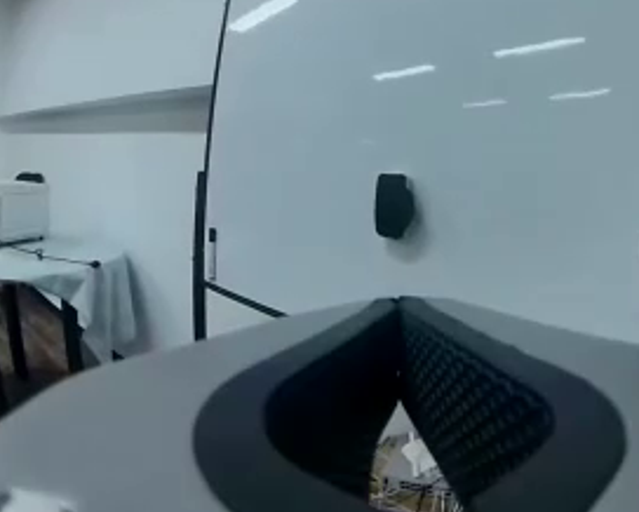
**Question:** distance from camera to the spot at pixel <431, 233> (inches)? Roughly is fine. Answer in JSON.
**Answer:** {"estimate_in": 24}

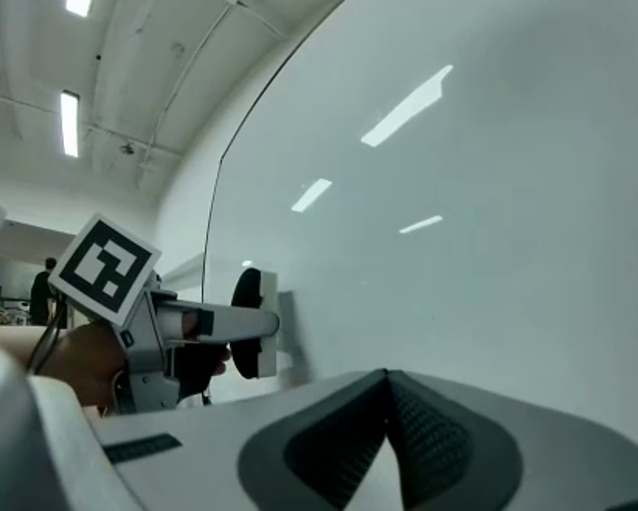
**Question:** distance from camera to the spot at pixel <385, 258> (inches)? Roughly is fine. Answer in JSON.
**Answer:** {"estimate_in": 6}

